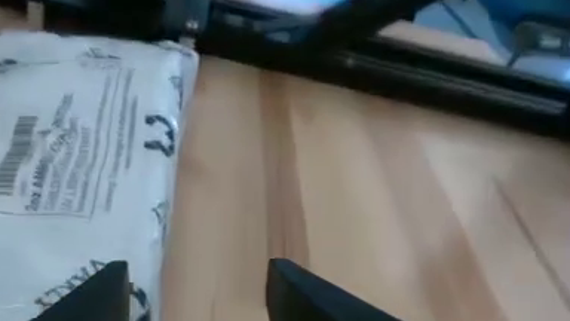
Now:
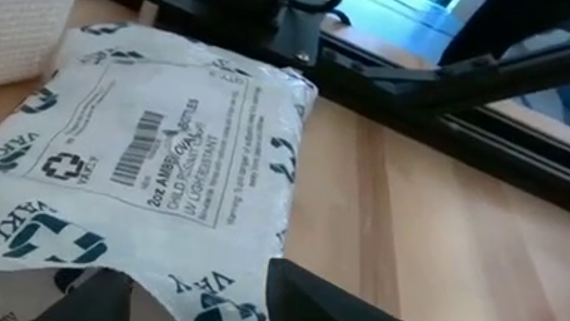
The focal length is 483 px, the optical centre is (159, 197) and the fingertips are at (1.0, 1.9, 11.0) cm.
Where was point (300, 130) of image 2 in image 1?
[177, 101]
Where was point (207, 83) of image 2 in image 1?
[79, 76]
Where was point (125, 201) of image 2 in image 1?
[3, 212]
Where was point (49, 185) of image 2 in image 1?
out of view
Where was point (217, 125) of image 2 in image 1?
[90, 115]
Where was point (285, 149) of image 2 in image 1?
[160, 124]
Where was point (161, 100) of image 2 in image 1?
[34, 102]
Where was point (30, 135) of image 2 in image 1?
out of view
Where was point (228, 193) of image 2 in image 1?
[103, 180]
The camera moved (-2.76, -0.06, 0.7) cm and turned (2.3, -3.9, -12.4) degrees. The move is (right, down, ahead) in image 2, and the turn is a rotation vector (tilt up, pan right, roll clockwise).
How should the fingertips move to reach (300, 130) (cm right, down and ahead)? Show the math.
In image 1: (177, 101)
Lens distortion: small
Corrected for the turn = (177, 101) rotated by (-2.3, 3.9, 12.4) degrees = (228, 130)
Shift in x = 228 - 300 = -72 px
Pixels from centre = 228 - 159 = 69 px
Depth = (focal length * move right - pixels from centre * move ahead) / shift = (483 * (-2.76) - 69 * 0.7) / (-72) = (-1333.08 - 48.3) / (-72) = -1381.38 / (-72) = 19.2 cm
Right of the camera = (x - centre x) * depth / focal length = (300 - 159) * 19.2 / 483 = 5.6 cm
Down from the camera = (y - centre y) * depth / focal length = (130 - 197) * 19.2 / 483 = -2.7 cm
From the fingertips = (right, down, depth) - fingertips = (5.6, -2.7, 19.2) - (1.0, 1.9, 11.0) = (4.6, -4.6, 8.2) cm
Between the fingers? no
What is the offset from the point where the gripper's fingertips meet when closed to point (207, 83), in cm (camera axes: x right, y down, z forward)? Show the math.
In image 1: (79, 76)
Lens distortion: small
Corrected for the turn = (79, 76) rotated by (-2.3, 3.9, 12.4) degrees = (138, 86)
Shift in x = 138 - 207 = -69 px
Pixels from centre = 138 - 159 = -21 px
Depth = (focal length * move right - pixels from centre * move ahead) / shift = (483 * (-2.76) - (-21) * 0.7) / (-69) = (-1333.08 - (-14.7)) / (-69) = -1318.38 / (-69) = 19.1 cm
Right of the camera = (x - centre x) * depth / focal length = (207 - 159) * 19.1 / 483 = 1.9 cm
Down from the camera = (y - centre y) * depth / focal length = (83 - 197) * 19.1 / 483 = -4.5 cm
From the fingertips = (right, down, depth) - fingertips = (1.9, -4.5, 19.1) - (1.0, 1.9, 11.0) = (0.9, -6.4, 8.1) cm
Between the fingers? no
